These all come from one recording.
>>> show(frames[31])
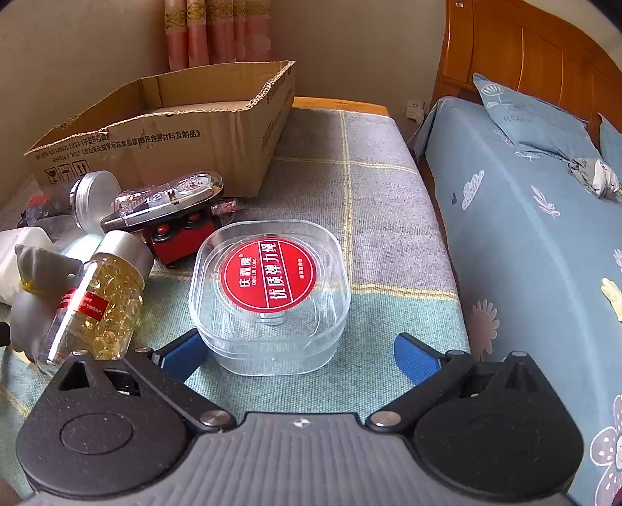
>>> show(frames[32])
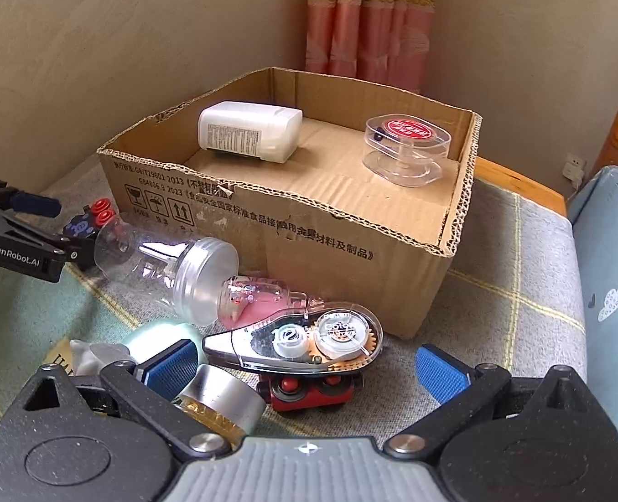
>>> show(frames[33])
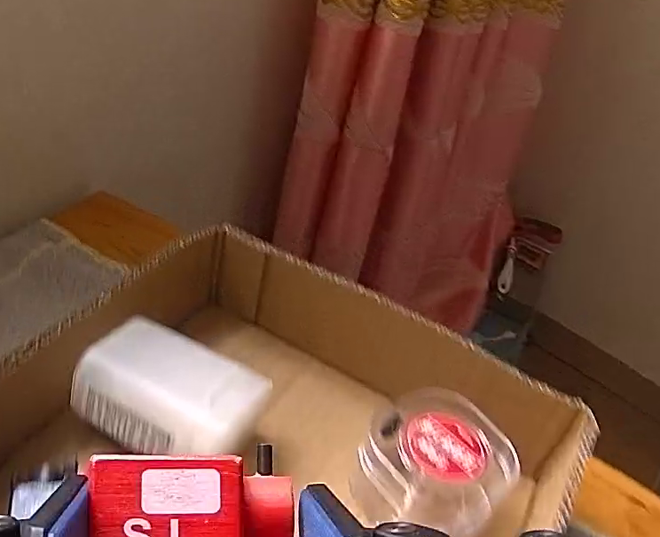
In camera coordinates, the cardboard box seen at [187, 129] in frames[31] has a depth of 17.4 centimetres.
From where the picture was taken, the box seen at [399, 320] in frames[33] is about 37.4 centimetres away.
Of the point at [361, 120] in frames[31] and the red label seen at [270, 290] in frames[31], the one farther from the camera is the point at [361, 120] in frames[31].
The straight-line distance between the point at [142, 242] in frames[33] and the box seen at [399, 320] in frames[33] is 22.4 centimetres.
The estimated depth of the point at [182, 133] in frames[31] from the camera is 17.7 centimetres.
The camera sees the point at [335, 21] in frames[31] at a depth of 91.1 centimetres.
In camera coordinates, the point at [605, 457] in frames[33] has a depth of 120.2 centimetres.
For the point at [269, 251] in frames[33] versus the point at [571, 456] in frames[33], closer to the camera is the point at [571, 456] in frames[33].
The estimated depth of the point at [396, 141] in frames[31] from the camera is 32.3 centimetres.
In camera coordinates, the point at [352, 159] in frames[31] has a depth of 28.3 centimetres.
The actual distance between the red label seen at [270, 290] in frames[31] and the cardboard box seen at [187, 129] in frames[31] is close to 13.8 centimetres.
